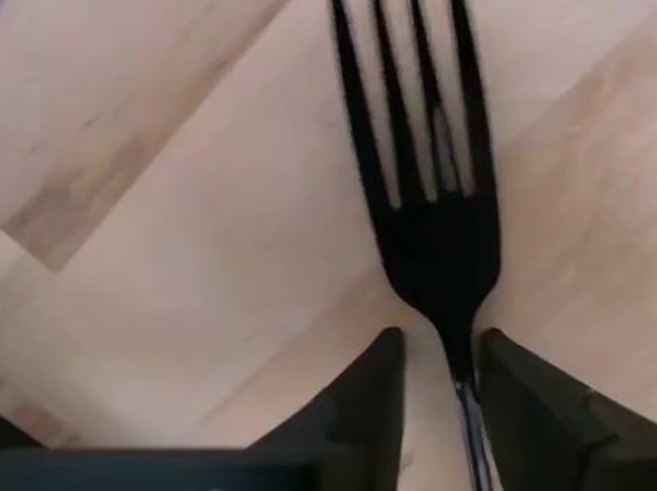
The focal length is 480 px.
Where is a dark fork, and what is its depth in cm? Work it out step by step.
Position in the image: (437, 235)
Edge pixels: (386, 271), (499, 254)
Size in pixels = √((499 - 386)² + (271 - 254)²) = 114 px
Physical size ≈ 2.3 cm
Distance from the camera = focal length × physical size / size in pixels = 480 × 2.3 / 114 = 9.7 cm
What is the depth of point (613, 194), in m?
0.094
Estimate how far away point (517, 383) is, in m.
0.080
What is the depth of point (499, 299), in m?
0.102
